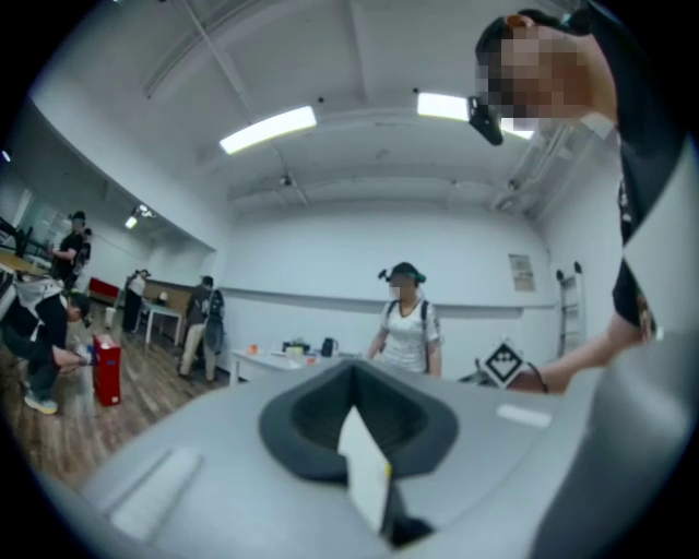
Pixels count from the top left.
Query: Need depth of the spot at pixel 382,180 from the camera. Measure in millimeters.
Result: about 2101 mm
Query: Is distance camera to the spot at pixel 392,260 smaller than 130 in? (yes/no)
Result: yes
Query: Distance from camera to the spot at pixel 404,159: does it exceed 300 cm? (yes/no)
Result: no
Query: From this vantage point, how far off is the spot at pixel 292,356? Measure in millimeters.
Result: about 1463 mm
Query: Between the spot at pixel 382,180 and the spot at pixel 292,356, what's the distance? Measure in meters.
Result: about 2.458 m
